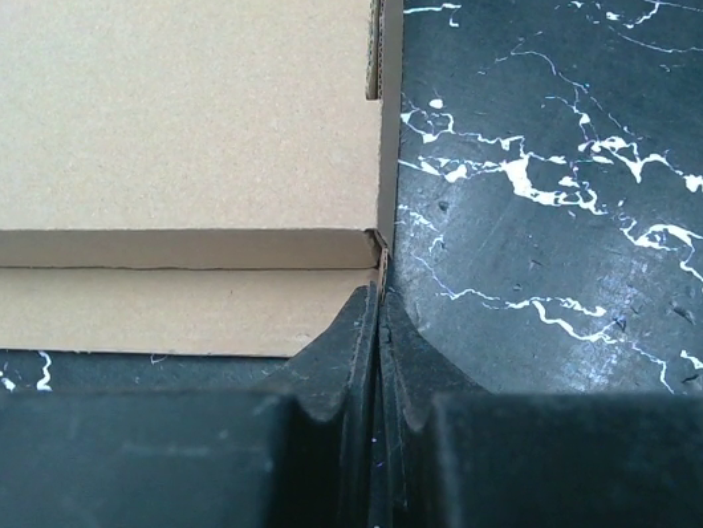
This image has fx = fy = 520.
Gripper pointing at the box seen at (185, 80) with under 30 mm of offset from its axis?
No

